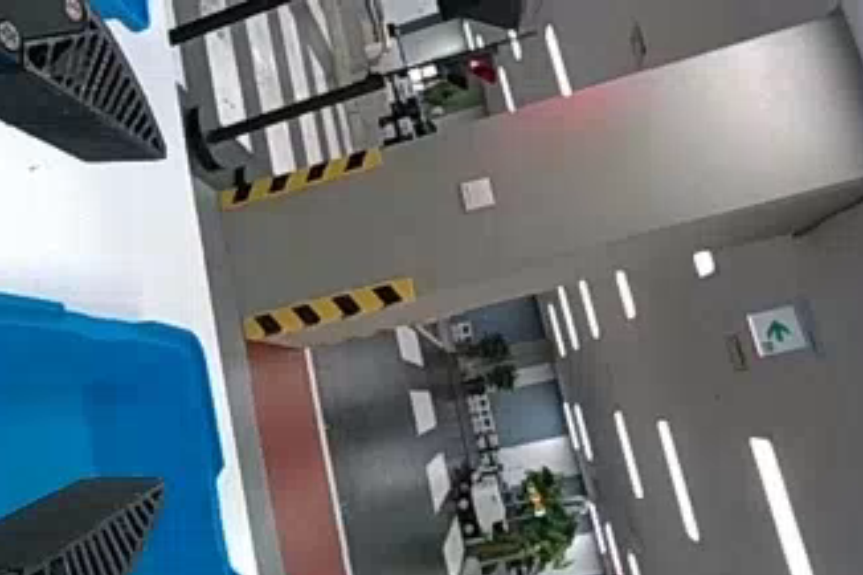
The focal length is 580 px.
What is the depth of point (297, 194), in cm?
267.0
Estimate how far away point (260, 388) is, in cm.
272.0
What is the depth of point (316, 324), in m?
2.611
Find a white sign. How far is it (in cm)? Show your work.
Position in the image: (779, 329)
Edges: (754, 337), (803, 325)
Size in the image = sqrt((803 - 754)^2 + (337 - 325)^2) = 50 px
Real size ≈ 24.9 cm
Distance = focal length * real size / size in the image = 580 * 24.9 / 50 = 288.8 cm
